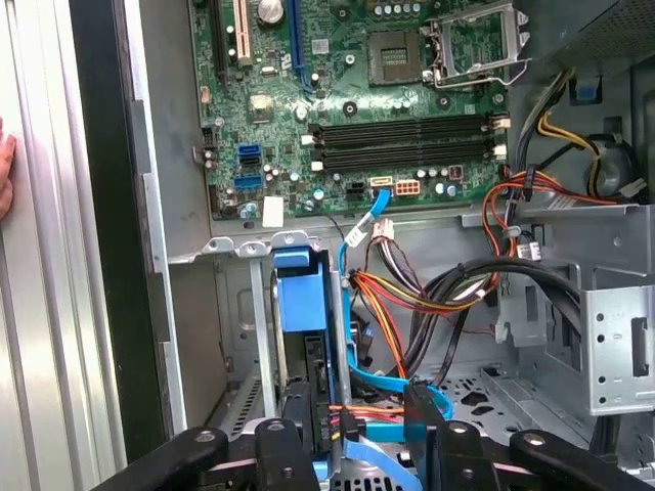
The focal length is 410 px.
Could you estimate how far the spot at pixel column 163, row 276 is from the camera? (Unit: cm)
It's 18.6cm away.
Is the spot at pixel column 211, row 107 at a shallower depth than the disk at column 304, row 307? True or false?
false
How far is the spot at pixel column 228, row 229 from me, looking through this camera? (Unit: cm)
The depth is 34.3cm.
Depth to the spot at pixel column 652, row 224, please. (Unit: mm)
About 191mm.
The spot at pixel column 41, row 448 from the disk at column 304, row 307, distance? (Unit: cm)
roughly 33.8cm
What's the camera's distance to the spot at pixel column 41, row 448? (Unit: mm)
Estimated at 365mm.
